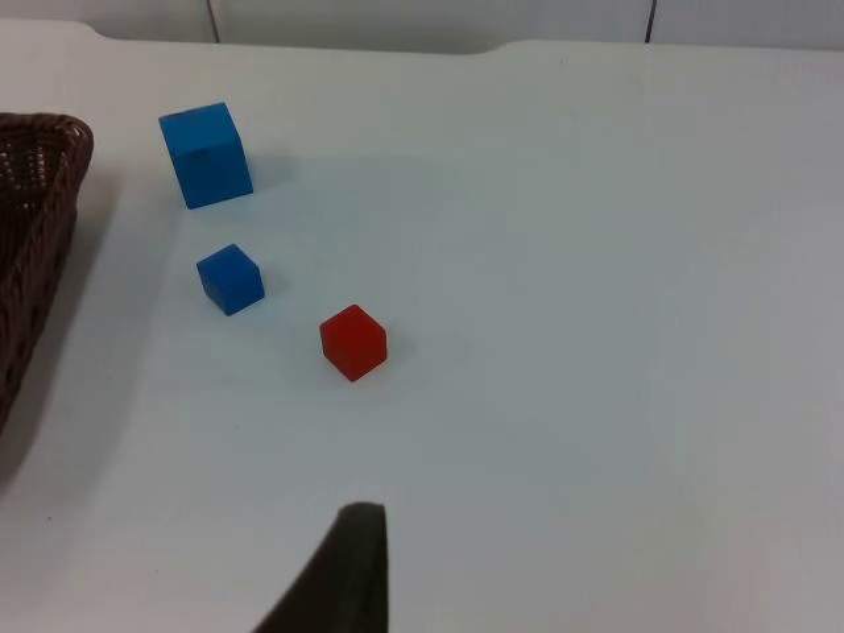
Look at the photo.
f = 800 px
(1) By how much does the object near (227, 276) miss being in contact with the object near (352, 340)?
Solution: Approximately 67 millimetres
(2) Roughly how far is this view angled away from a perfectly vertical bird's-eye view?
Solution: Approximately 42°
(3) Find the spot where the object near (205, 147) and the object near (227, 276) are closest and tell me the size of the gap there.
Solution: Approximately 85 millimetres
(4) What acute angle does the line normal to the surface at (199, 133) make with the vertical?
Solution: Approximately 0°
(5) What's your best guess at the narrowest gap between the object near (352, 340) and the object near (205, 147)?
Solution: Approximately 168 millimetres
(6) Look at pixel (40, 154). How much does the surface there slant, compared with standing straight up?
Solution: Approximately 22°
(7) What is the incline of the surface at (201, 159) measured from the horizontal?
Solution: Approximately 88°
